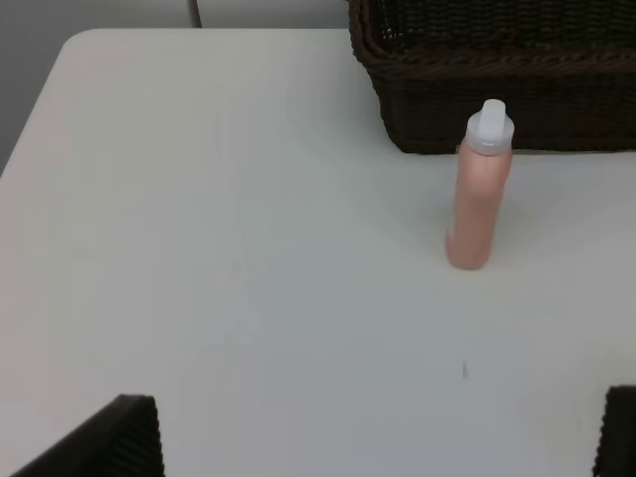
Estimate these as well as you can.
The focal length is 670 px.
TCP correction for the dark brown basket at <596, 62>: 156 millimetres right, 11 millimetres up
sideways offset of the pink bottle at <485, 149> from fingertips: 70 millimetres right
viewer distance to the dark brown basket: 456 millimetres
